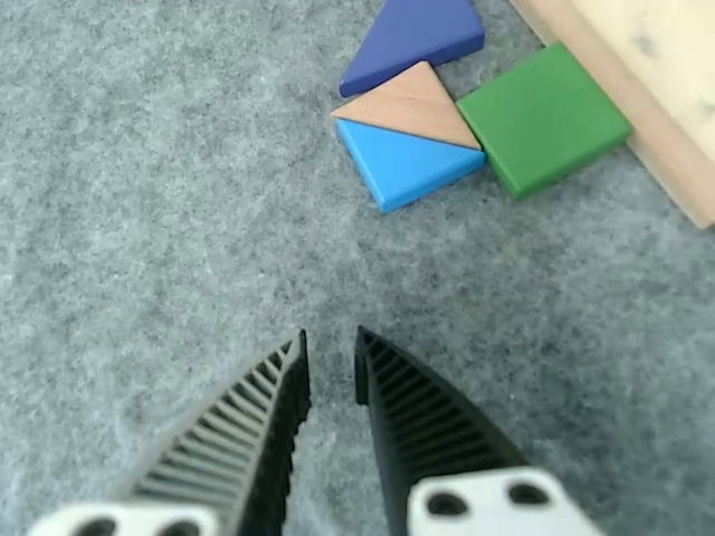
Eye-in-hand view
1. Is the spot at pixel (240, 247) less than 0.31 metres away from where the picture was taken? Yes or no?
yes
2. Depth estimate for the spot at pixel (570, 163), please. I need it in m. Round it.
roughly 0.14 metres
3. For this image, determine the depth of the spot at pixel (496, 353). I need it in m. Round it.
roughly 0.14 metres
